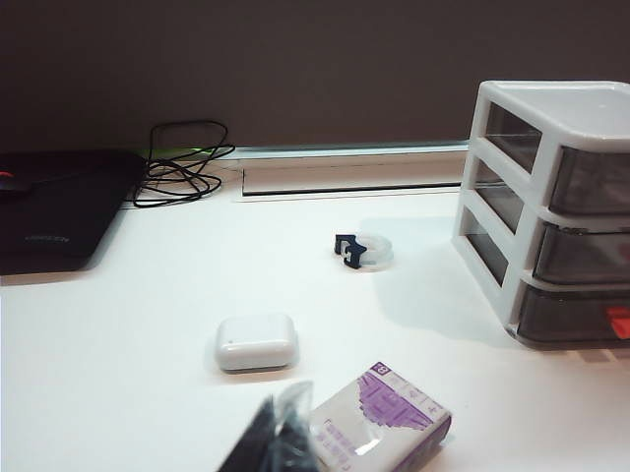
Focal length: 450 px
The lateral correction needed for the white rounded case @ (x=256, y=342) is to the left.
Measured sideways from the fingers, the position of the drawer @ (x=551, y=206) is 151 mm right.
Measured along the approach axis, the fingertips are short of the white rounded case by 163 mm.
